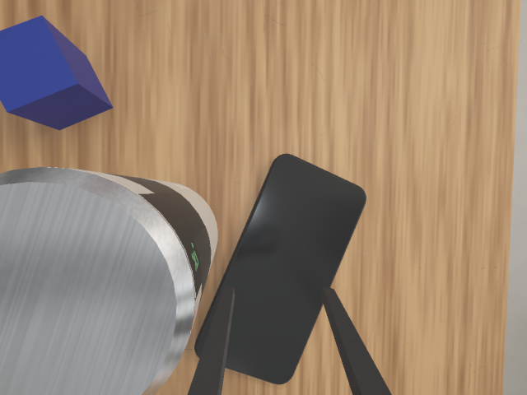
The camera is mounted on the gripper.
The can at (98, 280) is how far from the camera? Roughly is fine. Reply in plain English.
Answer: Around 6 cm.
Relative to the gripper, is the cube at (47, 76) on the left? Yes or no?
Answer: yes
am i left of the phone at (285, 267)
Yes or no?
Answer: yes
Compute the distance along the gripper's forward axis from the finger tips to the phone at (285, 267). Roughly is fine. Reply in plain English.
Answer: Approximately 7 cm.
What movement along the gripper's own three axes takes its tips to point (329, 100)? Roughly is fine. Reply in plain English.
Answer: 5 cm right, 7 cm up and 12 cm forward in the gripper frame.
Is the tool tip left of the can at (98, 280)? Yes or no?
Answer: no
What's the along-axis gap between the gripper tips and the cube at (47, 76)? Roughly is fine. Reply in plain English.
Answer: That'd be 7 cm.
